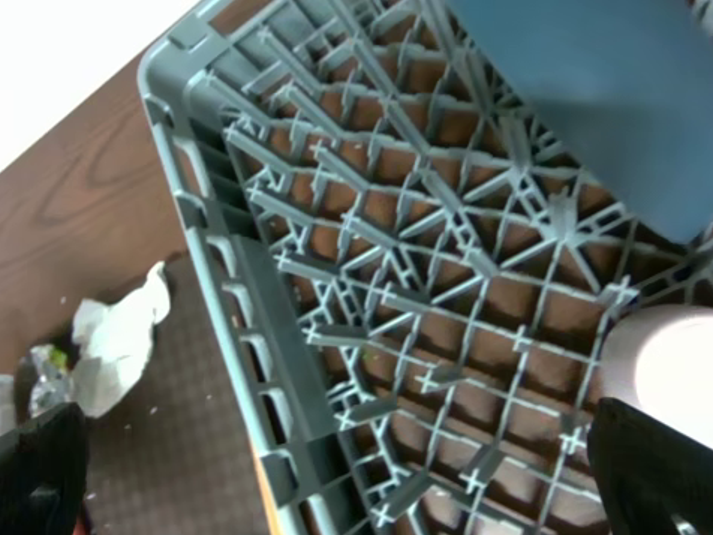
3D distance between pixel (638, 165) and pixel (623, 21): 4.6cm
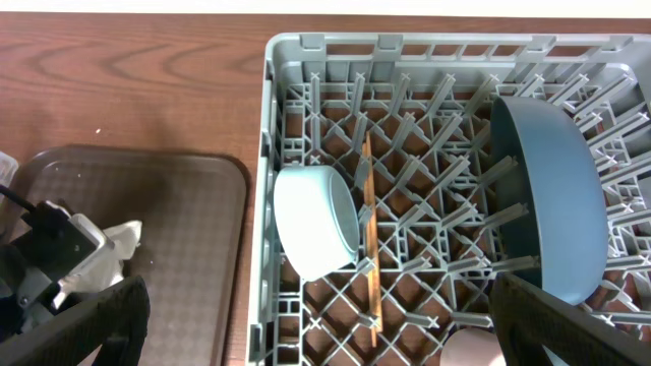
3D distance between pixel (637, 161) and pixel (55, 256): 64.2cm
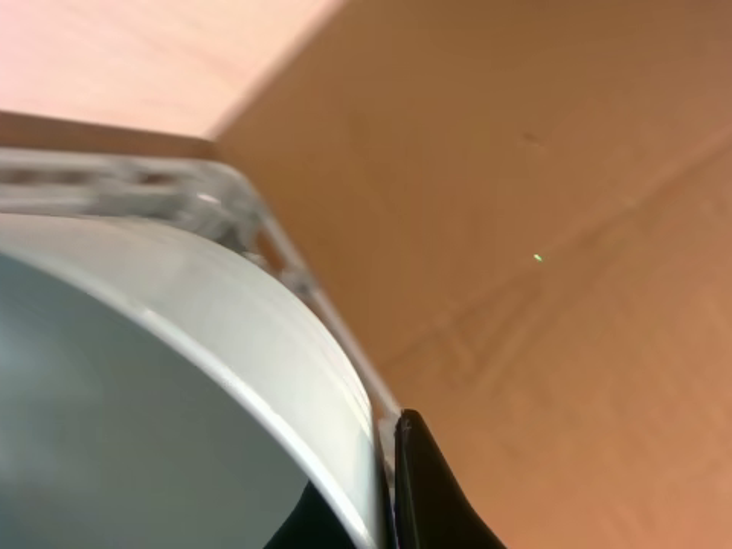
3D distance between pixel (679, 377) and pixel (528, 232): 23.0cm
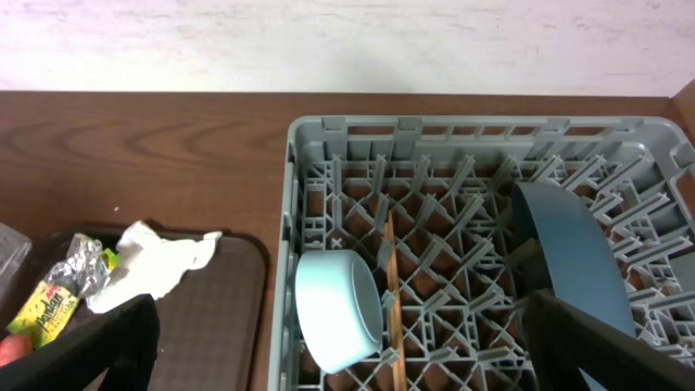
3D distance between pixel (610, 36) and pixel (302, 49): 43.9cm
